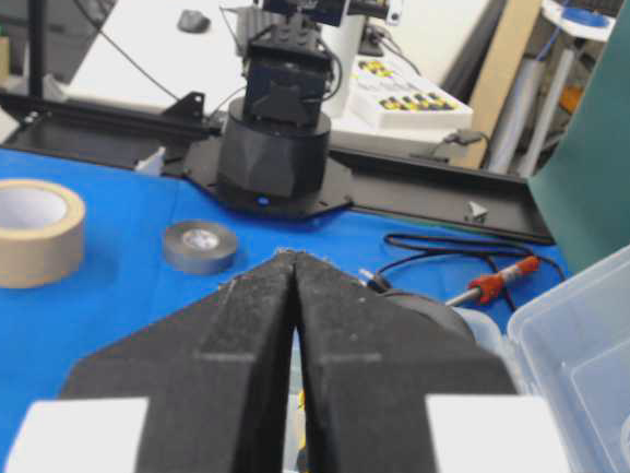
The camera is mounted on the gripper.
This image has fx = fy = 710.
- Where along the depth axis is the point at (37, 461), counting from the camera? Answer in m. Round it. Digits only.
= 0.08
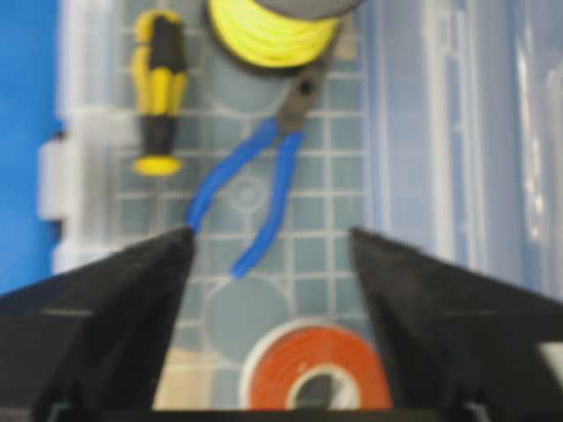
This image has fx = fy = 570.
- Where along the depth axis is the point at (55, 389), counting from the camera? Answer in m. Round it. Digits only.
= 0.08
